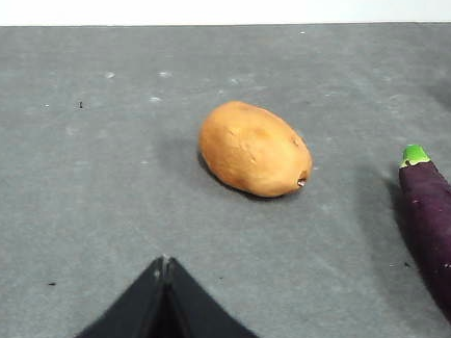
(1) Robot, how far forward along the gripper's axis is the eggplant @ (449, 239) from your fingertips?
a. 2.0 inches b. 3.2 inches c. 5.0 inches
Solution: c
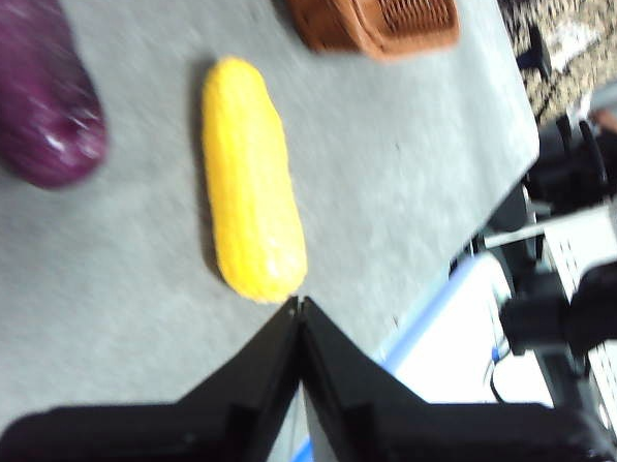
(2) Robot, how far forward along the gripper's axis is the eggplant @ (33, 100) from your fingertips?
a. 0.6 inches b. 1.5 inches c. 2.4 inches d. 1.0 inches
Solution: c
